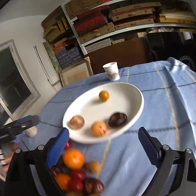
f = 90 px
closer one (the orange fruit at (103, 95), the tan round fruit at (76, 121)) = tan round fruit
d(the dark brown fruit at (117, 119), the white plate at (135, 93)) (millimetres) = 110
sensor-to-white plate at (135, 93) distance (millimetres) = 268
